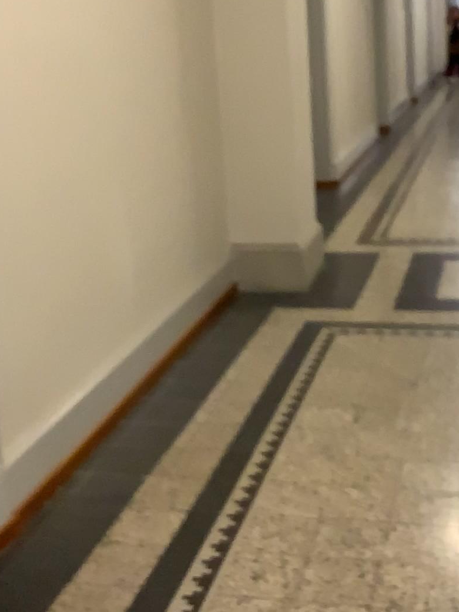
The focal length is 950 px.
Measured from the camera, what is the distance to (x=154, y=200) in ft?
13.5

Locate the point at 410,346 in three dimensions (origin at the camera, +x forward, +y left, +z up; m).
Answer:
(4.18, -0.80, -0.18)

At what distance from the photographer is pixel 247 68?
192 inches

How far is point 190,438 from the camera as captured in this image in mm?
3424

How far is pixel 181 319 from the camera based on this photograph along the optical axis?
4.39 m

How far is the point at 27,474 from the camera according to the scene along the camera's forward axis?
3.05m

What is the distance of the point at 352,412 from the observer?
3546 mm

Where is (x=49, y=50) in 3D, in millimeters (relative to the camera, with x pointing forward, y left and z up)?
(3140, 598, 844)

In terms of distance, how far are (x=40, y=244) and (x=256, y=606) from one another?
133 cm

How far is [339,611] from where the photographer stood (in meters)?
2.41

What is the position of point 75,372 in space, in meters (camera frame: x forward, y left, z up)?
(3.41, 0.53, -0.23)

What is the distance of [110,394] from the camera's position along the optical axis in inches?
143

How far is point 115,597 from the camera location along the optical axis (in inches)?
100
